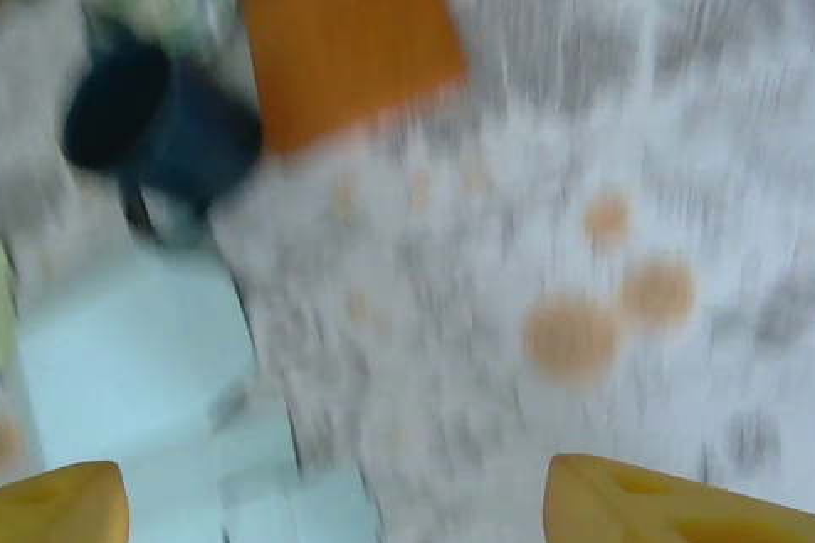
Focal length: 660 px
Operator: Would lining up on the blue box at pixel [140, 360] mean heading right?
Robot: no
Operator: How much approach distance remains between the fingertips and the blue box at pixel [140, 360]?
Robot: 27.9 cm
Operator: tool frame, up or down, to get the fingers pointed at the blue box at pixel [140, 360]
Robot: down
